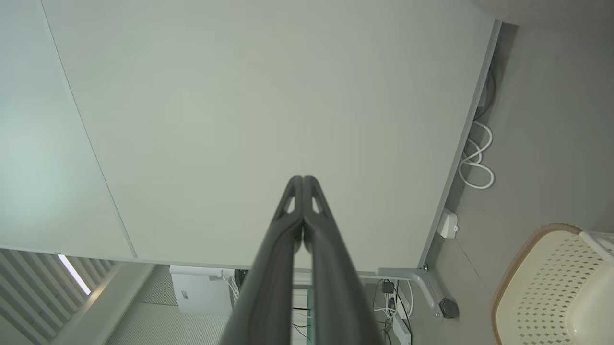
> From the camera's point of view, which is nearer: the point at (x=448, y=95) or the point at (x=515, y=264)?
point at (x=515, y=264)
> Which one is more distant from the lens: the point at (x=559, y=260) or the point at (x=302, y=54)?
point at (x=302, y=54)
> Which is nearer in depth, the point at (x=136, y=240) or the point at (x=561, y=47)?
point at (x=561, y=47)
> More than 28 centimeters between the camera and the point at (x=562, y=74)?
yes
